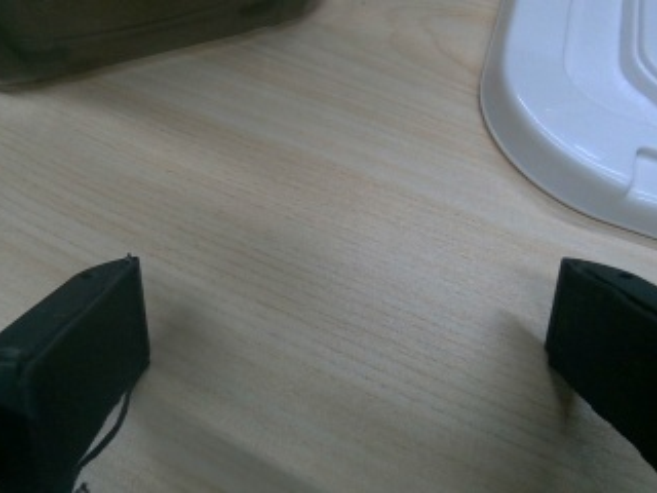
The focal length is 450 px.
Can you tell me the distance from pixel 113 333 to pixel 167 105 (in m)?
0.086

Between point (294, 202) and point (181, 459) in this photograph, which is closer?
point (181, 459)

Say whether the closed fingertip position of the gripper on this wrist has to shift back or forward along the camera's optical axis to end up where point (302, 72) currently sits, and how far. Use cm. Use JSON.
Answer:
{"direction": "forward", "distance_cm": 2.9}

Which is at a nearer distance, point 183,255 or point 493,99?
point 183,255

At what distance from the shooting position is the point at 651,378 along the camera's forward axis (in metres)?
0.066

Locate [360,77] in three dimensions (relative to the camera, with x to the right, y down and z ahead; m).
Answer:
(0.010, -0.054, 0.141)

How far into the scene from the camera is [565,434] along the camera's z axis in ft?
0.312

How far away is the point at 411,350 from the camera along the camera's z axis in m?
0.102

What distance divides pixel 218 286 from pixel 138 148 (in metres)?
0.050

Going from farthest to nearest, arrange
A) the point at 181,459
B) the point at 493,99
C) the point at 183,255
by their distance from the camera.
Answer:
the point at 493,99 > the point at 183,255 > the point at 181,459

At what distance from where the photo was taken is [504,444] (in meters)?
0.094

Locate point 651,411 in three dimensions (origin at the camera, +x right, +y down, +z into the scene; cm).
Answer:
(4.7, 2.4, 6.7)

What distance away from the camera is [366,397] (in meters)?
0.096

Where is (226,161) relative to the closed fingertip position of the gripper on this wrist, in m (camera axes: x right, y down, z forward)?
(-0.032, -0.030, 0.011)

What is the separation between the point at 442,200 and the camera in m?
0.121

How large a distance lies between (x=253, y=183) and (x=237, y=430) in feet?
0.205

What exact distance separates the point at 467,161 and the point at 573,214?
0.102ft

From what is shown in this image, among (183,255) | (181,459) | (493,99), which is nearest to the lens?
(181,459)

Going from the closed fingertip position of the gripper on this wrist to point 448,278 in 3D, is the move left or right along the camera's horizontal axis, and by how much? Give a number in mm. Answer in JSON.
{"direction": "right", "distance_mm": 26}

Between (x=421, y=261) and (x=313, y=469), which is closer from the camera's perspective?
(x=313, y=469)

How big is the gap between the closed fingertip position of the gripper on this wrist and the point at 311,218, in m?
0.016

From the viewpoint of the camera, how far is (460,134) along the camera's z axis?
0.433 ft

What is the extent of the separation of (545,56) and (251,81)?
87 millimetres

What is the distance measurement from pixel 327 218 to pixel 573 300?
0.059 meters

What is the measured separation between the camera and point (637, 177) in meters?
0.112

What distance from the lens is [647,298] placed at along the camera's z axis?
69 mm

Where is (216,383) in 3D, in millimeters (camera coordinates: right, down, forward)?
(-25, 30, 96)
